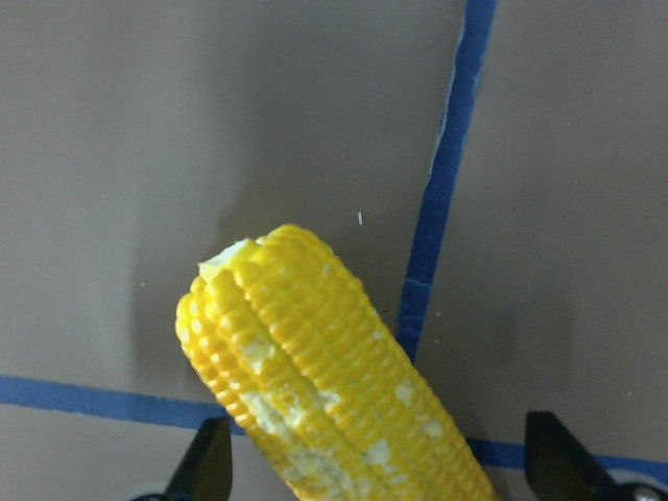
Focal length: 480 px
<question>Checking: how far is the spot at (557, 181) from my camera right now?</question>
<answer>~169 mm</answer>
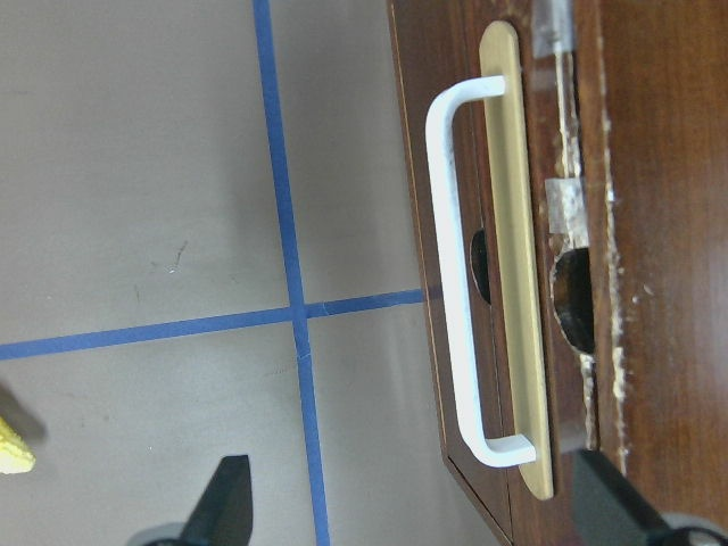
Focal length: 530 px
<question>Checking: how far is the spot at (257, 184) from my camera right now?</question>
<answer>~345 mm</answer>
